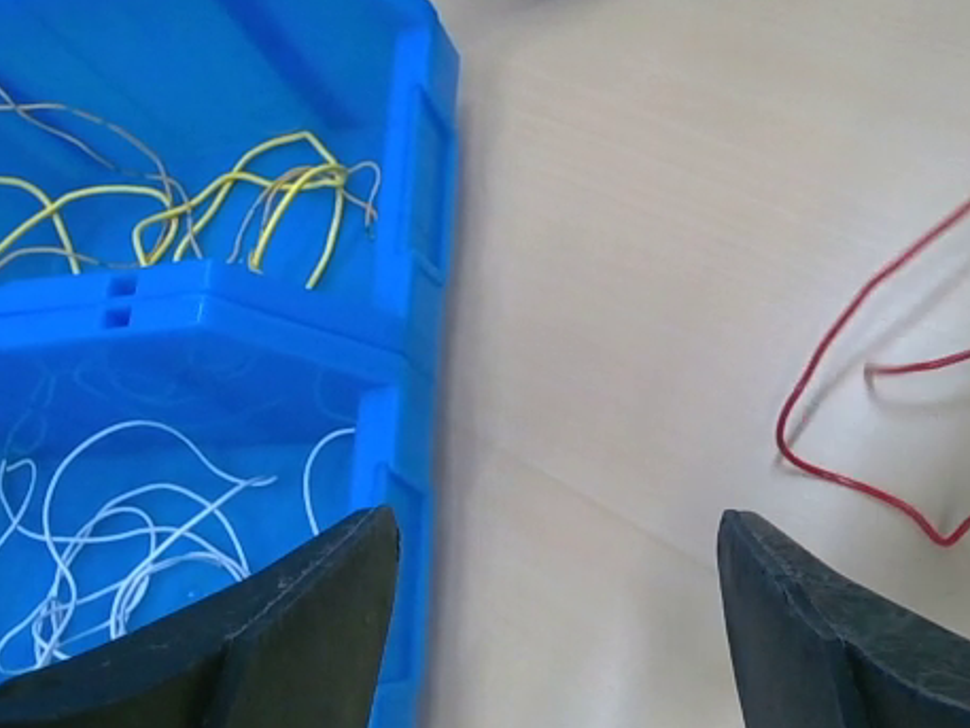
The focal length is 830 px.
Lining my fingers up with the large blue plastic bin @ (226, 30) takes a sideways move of 13.8 cm to the left.
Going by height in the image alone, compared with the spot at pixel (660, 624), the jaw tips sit higher.
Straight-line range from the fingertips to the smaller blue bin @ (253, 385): 17.8 cm.
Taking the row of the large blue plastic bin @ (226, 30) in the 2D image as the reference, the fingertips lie below it.
